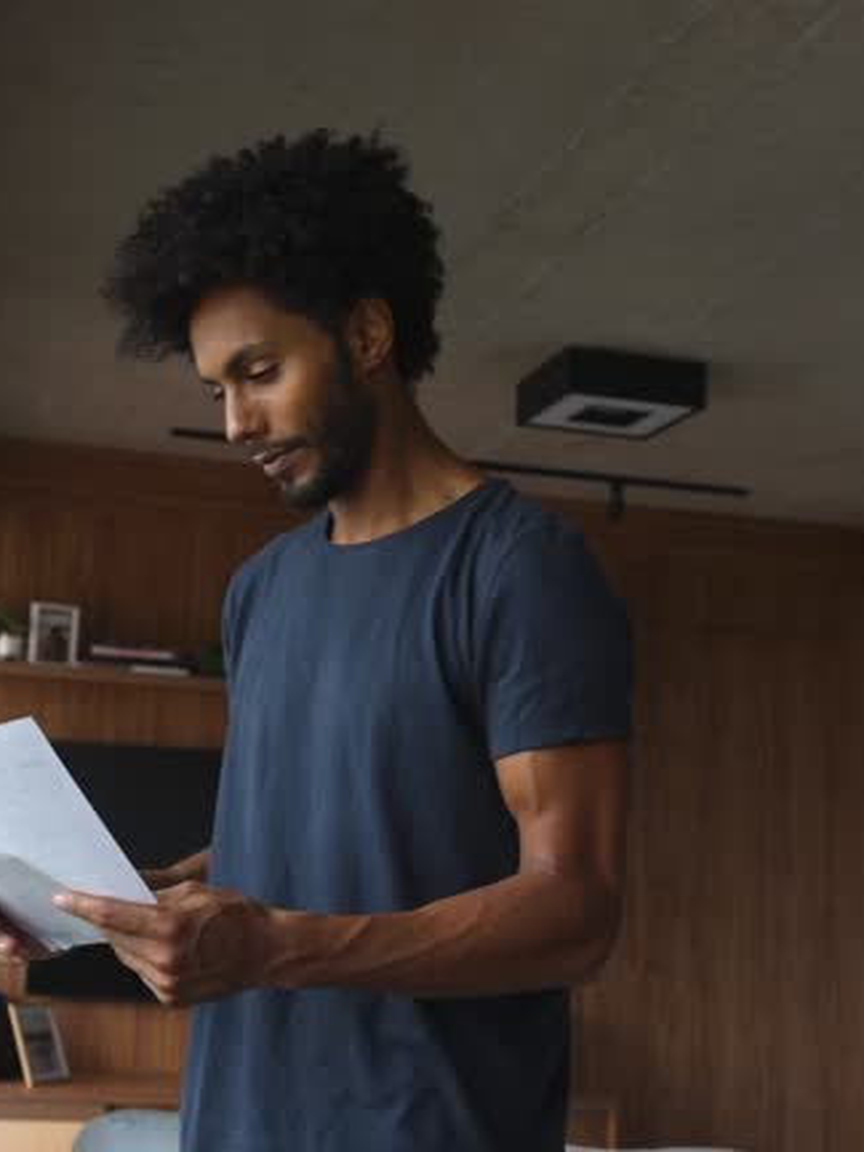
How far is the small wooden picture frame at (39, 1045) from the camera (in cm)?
522.3
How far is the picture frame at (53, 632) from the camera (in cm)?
549.6
